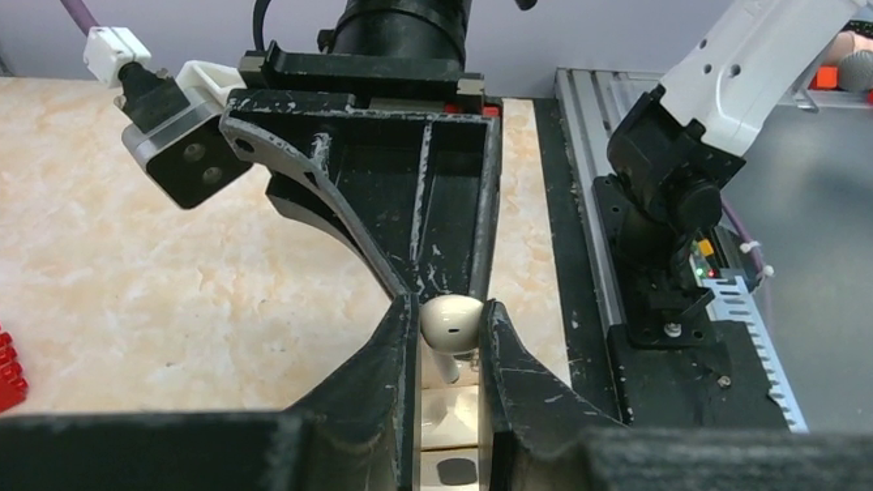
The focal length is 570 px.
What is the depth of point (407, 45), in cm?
22.1
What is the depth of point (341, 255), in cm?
50.2
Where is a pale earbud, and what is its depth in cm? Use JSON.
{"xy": [453, 311], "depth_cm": 13.5}
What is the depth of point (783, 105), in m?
0.70
